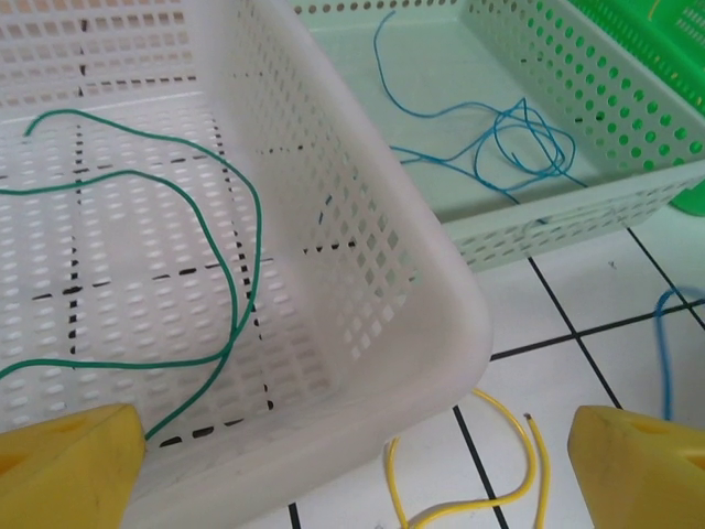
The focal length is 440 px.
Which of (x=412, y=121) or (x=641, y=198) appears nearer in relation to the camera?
(x=641, y=198)

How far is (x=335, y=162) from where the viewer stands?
0.220 meters

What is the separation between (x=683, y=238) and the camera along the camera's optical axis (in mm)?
348

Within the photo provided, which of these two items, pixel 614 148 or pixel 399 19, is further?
pixel 399 19

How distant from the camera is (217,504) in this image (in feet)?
0.383

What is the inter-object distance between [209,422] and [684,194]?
1.282 feet

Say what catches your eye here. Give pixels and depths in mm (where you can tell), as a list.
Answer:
- green cable (259,222)
- white basket (440,299): 167 mm

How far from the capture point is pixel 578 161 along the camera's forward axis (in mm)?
379

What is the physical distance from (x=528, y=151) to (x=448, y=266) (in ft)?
0.846

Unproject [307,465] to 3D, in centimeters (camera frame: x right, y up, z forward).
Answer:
(-1.2, -5.7, 12.6)

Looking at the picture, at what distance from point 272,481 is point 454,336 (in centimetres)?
7.7

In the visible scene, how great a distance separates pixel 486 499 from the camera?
0.223 metres

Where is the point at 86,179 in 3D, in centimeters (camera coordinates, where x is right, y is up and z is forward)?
(-18.2, 6.1, 29.8)

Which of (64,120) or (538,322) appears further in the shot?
(64,120)

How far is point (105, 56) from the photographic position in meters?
0.328

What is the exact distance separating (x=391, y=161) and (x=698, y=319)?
267 mm

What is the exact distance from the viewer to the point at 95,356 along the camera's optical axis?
234mm

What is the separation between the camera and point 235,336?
9.76 inches
